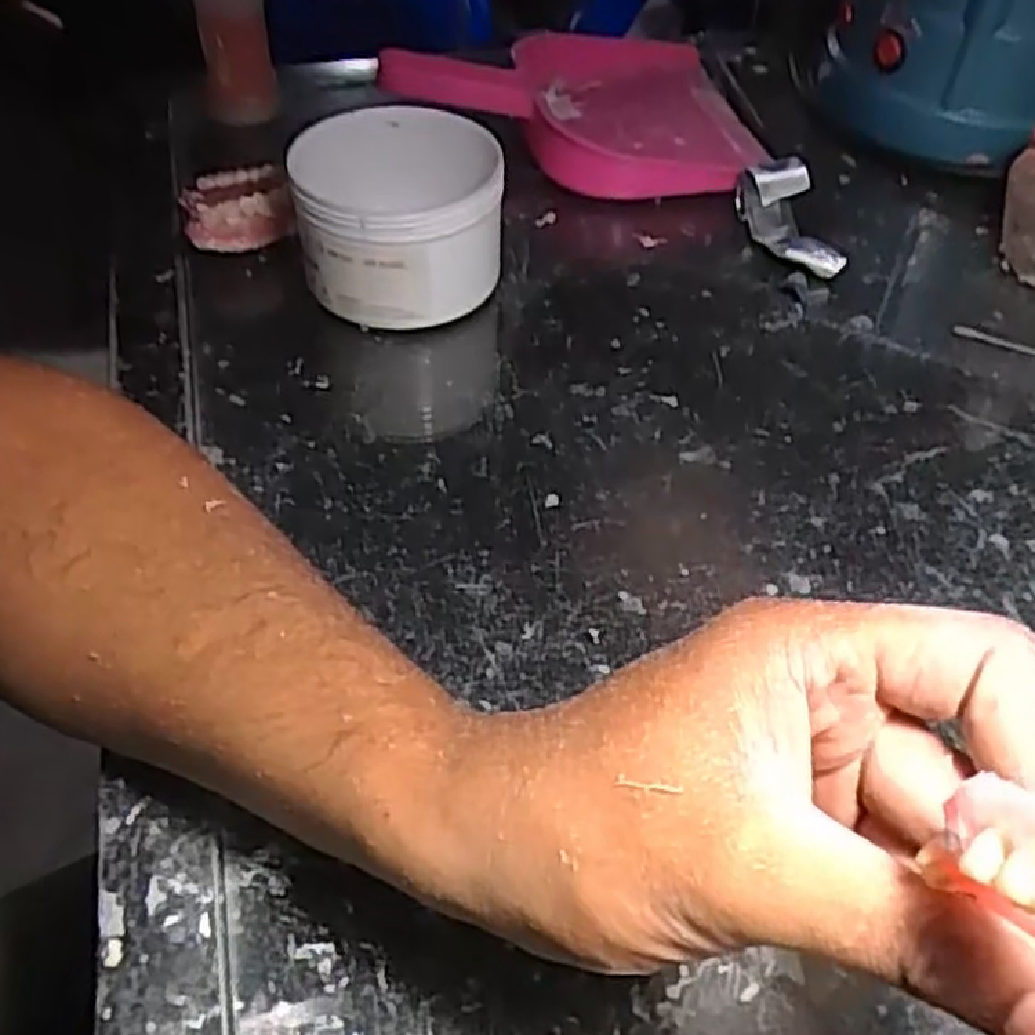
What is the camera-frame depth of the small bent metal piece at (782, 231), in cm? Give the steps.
Opposite edges: (772, 161), (826, 280)
Real size across the view ≈ 6.4 cm
Size in pixels = √((826 − 772)² + (280 − 161)²) = 131 px
Focal length ≈ 1000 px
Depth = focal length × real size / size in pixels = 1000 × 6.4 / 131 = 48.9 cm
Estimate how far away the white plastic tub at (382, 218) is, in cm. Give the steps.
Opposite edges: (394, 105), (394, 330)
Real size across the view ≈ 10.2 cm
Size in pixels = 330 − 105 = 225 px
Depth = focal length × real size / size in pixels = 1000 × 10.2 / 225 = 45.3 cm
